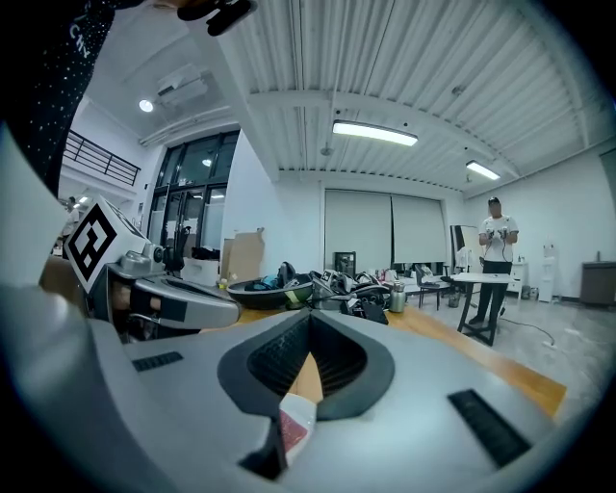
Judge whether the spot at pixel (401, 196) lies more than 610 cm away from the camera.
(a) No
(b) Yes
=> (a) No
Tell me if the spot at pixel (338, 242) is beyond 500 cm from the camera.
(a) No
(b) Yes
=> (a) No
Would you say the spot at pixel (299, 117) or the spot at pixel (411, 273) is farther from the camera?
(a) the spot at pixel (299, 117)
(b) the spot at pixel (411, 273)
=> (b) the spot at pixel (411, 273)
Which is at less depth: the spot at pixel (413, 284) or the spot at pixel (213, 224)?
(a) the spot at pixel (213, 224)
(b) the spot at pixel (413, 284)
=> (b) the spot at pixel (413, 284)
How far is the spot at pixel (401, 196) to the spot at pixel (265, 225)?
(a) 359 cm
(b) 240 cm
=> (a) 359 cm
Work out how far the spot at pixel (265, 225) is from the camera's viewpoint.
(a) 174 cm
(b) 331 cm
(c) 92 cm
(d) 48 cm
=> (b) 331 cm
